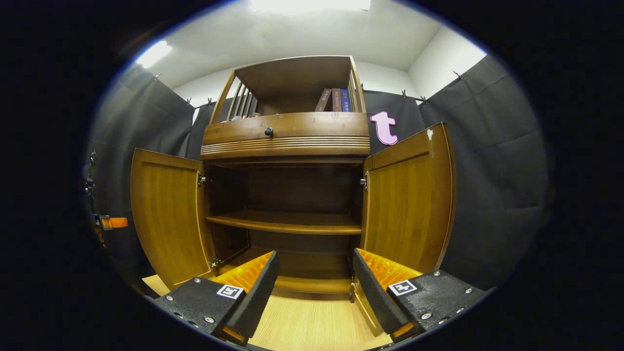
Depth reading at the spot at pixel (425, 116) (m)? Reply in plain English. Roughly 0.977m.
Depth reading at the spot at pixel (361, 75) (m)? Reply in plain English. Roughly 1.284m.
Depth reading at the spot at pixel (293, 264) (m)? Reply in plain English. Roughly 0.627m.
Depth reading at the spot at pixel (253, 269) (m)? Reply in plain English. Roughly 0.102m.
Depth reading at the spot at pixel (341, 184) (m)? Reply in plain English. Roughly 0.765m.
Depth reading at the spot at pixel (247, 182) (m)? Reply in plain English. Roughly 0.746m.
